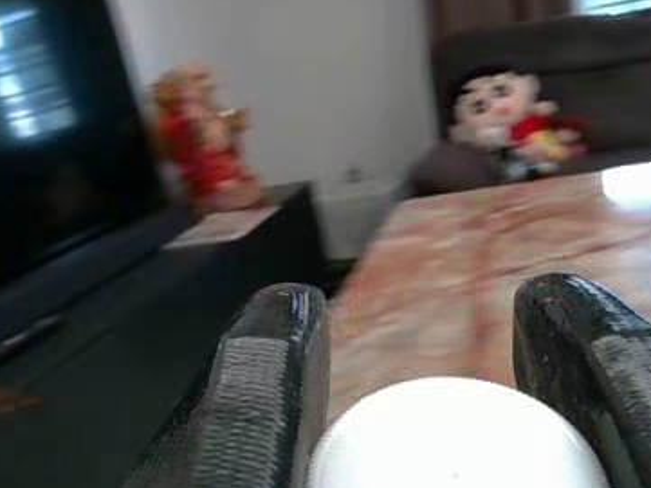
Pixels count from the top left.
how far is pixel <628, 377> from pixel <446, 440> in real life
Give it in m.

approx. 0.018 m

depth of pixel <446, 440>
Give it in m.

approx. 0.069 m

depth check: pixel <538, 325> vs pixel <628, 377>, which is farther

pixel <538, 325>

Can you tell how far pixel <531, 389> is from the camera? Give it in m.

approx. 0.094 m

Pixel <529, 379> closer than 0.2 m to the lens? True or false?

true

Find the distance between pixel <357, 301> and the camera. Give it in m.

approx. 0.677 m

